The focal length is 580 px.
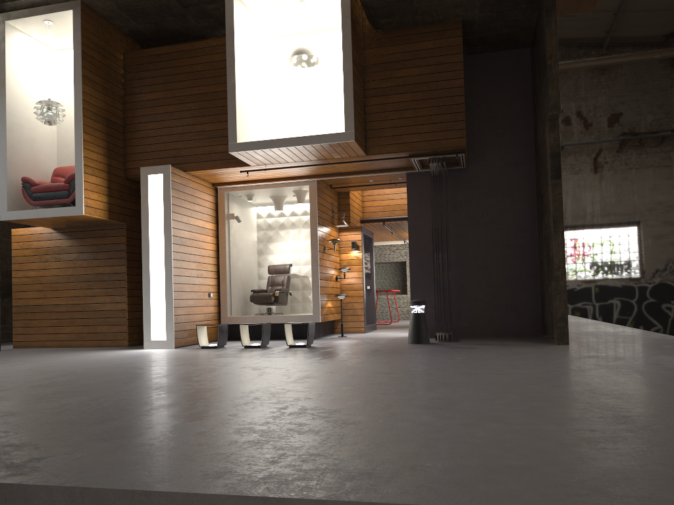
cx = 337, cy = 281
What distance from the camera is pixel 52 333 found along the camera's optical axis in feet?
35.4

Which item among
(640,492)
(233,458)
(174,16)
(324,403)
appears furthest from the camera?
(174,16)

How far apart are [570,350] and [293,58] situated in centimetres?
632

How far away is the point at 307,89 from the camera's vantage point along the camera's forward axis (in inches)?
416

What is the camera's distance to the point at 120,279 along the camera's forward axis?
1050cm

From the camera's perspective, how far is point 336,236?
12.4 meters

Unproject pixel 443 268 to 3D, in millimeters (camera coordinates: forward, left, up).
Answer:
(9374, -1709, 209)

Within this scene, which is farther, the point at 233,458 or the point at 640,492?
the point at 233,458

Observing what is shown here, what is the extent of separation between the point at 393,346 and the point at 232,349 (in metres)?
2.53

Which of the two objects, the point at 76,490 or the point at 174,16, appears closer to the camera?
the point at 76,490

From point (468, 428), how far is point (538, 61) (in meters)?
7.81

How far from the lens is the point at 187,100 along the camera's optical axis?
10.3 metres

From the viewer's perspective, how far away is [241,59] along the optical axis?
368 inches

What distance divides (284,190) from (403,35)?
3663mm

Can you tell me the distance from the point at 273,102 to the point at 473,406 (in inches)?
328

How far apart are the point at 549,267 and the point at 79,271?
816cm

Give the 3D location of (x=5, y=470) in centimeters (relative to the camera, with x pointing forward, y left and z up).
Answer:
(259, 147, -84)

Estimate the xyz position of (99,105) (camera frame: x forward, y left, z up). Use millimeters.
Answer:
(9888, 4024, 2989)

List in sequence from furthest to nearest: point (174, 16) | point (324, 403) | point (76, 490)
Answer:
point (174, 16), point (324, 403), point (76, 490)

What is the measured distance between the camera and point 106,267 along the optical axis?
1057 cm

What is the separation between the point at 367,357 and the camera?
7.23 metres

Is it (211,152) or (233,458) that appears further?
(211,152)

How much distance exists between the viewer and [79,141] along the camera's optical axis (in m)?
9.42
